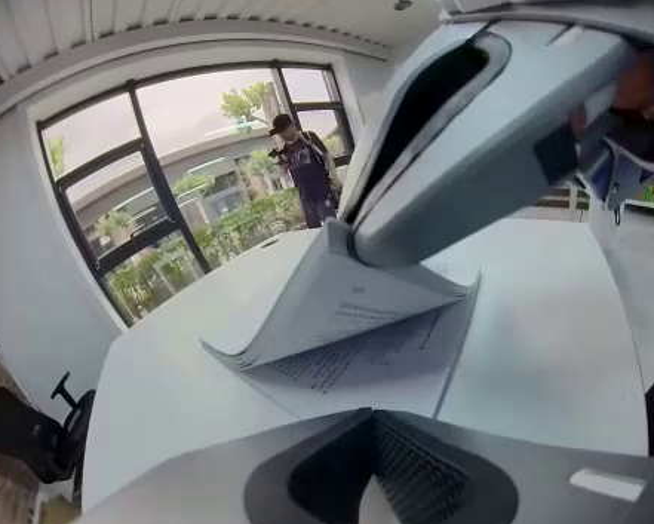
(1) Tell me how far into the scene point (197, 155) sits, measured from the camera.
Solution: 86 in
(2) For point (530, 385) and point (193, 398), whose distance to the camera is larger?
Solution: Point (193, 398)
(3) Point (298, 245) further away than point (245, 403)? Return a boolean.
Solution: True
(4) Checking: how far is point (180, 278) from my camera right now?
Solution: 83 in
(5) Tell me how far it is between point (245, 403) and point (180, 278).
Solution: 95 in
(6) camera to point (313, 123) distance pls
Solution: 117 in
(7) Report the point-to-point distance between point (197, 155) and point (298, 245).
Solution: 94 in
